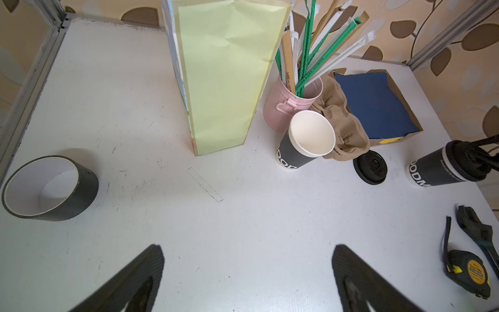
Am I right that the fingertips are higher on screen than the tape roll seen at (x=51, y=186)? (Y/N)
N
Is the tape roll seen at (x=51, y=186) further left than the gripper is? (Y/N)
Y
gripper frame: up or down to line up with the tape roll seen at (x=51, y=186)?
Down
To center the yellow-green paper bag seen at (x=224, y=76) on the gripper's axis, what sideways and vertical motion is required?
Left by 2.6cm, then up by 7.5cm
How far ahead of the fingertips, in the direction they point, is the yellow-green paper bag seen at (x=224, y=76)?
16.0cm
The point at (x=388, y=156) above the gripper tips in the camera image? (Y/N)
Y
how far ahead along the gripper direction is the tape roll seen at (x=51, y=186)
18.2cm
